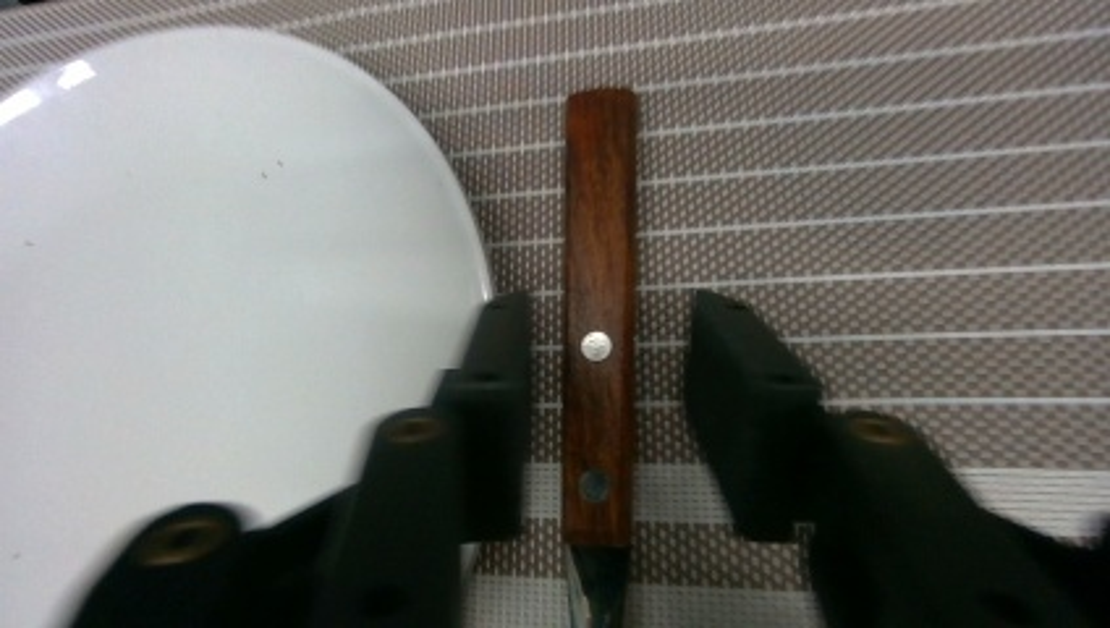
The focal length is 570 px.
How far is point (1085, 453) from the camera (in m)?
0.101
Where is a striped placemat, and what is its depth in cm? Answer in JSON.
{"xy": [891, 158], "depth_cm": 12.2}
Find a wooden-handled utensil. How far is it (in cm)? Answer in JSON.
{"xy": [600, 315], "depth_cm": 11.8}
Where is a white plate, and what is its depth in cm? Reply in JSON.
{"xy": [197, 302], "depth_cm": 14.7}
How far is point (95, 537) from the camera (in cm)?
13.6
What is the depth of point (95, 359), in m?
0.150
